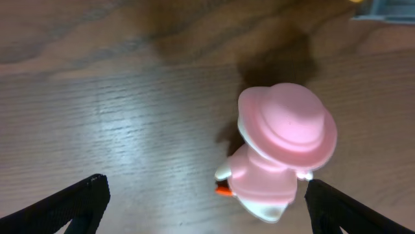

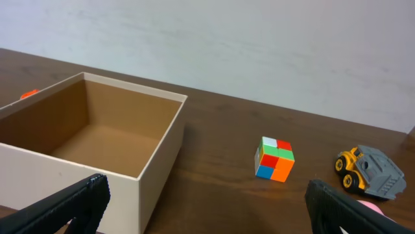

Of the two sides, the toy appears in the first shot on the right.
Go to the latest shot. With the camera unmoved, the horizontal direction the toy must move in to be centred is left.
